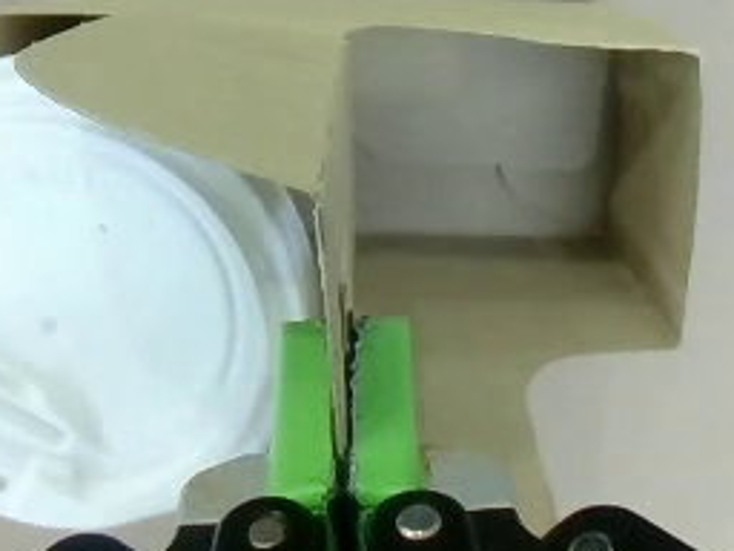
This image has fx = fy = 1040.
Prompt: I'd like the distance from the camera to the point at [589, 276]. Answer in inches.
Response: 13.8 inches

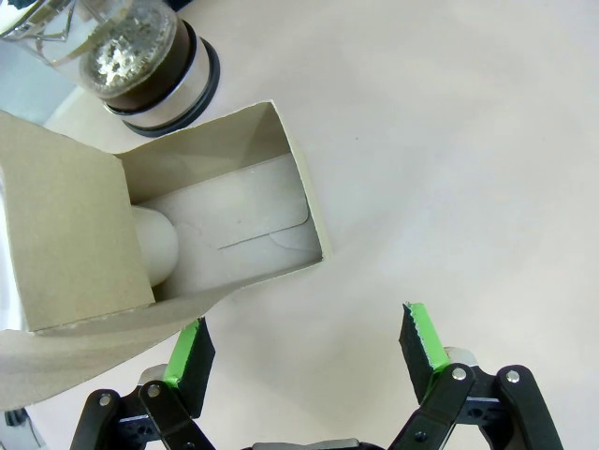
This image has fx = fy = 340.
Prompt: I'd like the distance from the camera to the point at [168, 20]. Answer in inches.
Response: 7.3 inches

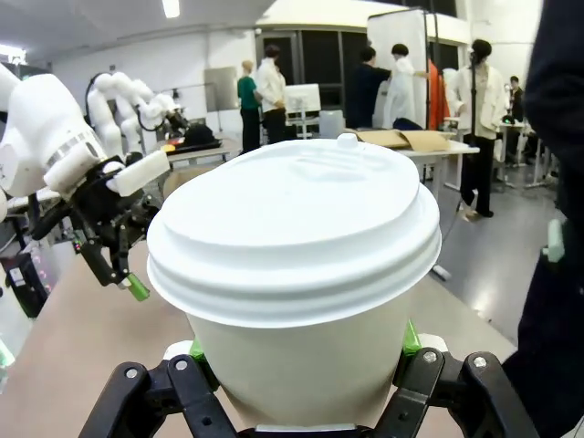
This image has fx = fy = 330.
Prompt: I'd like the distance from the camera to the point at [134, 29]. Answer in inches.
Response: 176.0 inches

